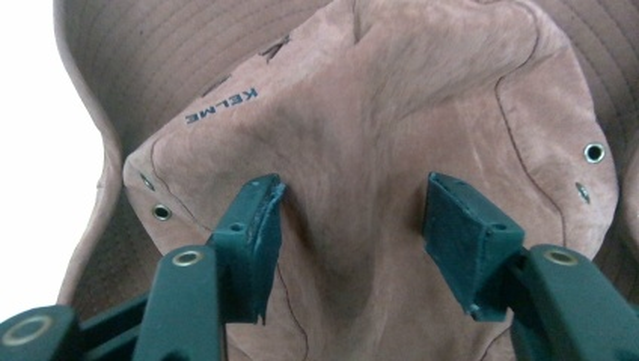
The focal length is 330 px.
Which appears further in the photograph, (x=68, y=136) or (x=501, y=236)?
(x=68, y=136)

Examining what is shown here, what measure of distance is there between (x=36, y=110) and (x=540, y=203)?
0.936ft

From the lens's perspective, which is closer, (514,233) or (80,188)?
(514,233)

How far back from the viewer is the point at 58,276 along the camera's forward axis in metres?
0.22

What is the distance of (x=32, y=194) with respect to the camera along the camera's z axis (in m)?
0.21

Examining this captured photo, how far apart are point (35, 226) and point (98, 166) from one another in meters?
0.06

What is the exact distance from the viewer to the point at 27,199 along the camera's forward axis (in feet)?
0.70

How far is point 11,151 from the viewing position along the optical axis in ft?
0.69

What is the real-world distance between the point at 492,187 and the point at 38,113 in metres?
0.27

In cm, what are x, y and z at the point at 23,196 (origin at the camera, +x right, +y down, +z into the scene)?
(-19.5, 1.0, 21.4)

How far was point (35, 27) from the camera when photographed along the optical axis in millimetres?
208

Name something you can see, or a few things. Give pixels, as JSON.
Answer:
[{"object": "crown", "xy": [376, 151]}]

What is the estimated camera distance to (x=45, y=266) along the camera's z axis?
216mm

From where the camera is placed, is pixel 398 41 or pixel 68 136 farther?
pixel 68 136

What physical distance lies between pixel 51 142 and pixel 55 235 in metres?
0.06

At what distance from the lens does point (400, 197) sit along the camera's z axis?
13.7 centimetres

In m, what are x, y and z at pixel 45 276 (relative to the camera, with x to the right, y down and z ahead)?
(-0.183, 0.064, 0.217)

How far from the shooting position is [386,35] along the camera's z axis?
10.4 centimetres
